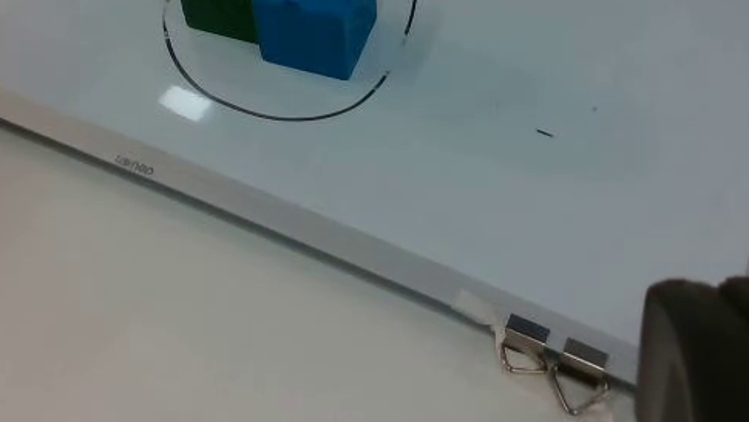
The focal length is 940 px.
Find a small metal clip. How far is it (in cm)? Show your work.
Pixel: (584, 362)
Edges: (562, 406), (597, 350)
Apparent size = sqrt((597 - 562)^2 + (406 - 350)^2) = 66 px
True size ≈ 2.7 cm
Depth = focal length * true size / apparent size = 940 * 2.7 / 66 = 38.5 cm
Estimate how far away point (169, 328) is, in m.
0.413
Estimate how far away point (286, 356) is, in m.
0.403
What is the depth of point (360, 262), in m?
0.427
